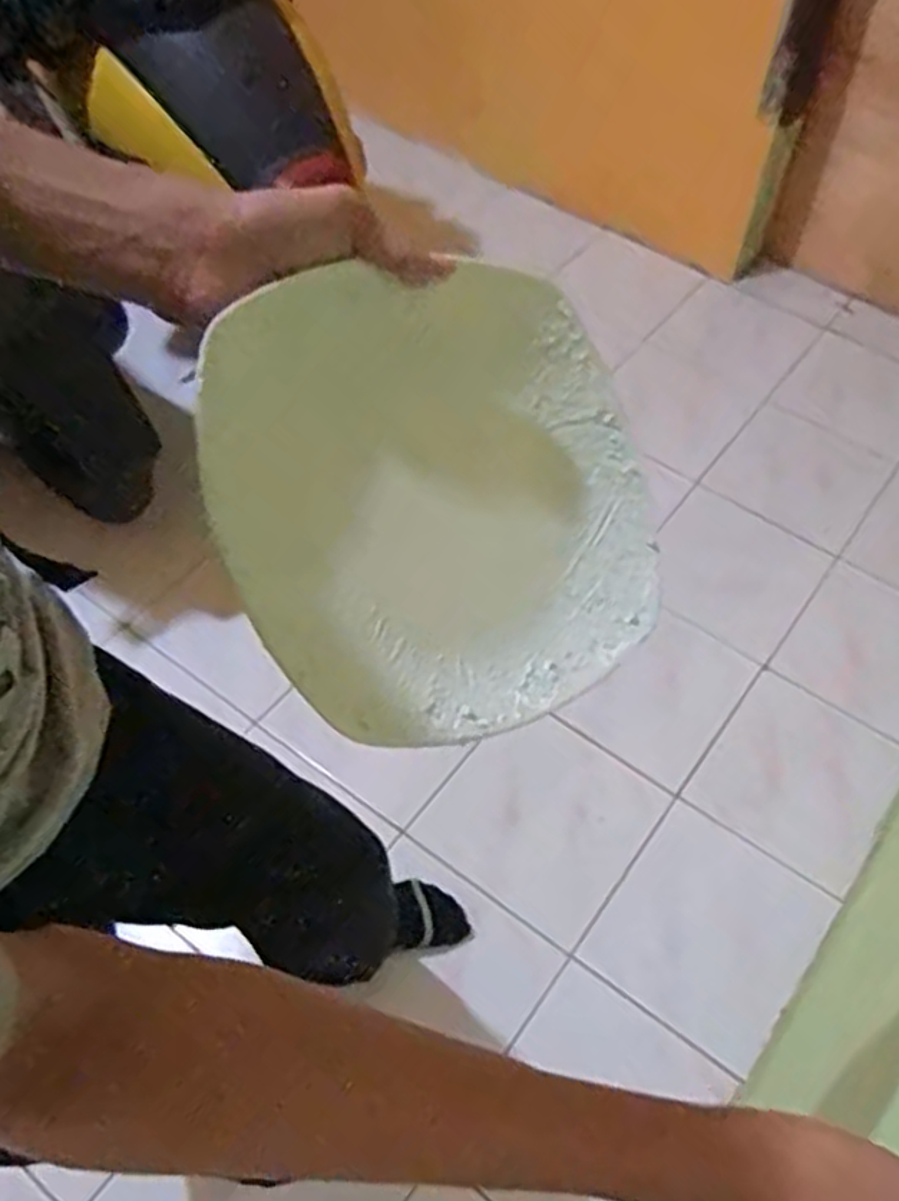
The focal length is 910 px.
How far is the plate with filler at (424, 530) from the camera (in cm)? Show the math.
Edge pixels: (460, 259), (457, 743)
Actual span ≈ 24.2 cm
Span in pixels = √((460 - 457)² + (743 - 259)²) = 484 px
Depth = focal length × actual span / span in pixels = 910 × 24.2 / 484 = 45.5 cm
